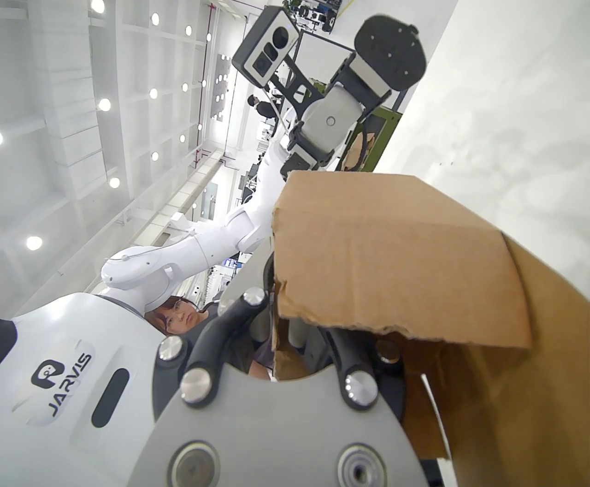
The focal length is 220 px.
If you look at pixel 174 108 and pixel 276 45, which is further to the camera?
pixel 174 108

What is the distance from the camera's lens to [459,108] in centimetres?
31.6

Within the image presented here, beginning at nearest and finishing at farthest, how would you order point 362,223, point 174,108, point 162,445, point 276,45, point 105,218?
point 162,445 < point 362,223 < point 276,45 < point 105,218 < point 174,108

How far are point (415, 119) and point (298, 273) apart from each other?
0.50 meters

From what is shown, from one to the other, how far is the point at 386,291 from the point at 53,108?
16.553 feet

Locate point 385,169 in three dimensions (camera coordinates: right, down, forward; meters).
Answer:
(0.230, -0.142, 0.499)

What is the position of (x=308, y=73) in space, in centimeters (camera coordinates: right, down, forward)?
(14.9, -102.3, 138.5)

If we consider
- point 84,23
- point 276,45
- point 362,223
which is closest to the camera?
point 362,223

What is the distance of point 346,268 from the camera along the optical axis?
6.5 centimetres

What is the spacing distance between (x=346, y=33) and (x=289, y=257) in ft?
15.27

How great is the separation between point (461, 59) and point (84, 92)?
5.25 meters

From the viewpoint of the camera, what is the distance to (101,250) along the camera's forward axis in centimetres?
439.3

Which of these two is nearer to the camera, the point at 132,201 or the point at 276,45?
the point at 276,45

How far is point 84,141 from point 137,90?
1629mm

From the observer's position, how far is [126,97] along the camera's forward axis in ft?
13.96

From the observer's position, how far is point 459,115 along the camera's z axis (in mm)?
313

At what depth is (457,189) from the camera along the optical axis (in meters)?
0.30

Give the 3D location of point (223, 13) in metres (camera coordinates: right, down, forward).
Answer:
(-1.748, -6.150, 5.844)

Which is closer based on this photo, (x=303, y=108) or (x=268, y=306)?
(x=268, y=306)

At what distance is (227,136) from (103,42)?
11.572 feet

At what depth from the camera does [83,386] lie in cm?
24.2

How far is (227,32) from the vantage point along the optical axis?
19.344 feet

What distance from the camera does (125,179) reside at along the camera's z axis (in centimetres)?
474.9
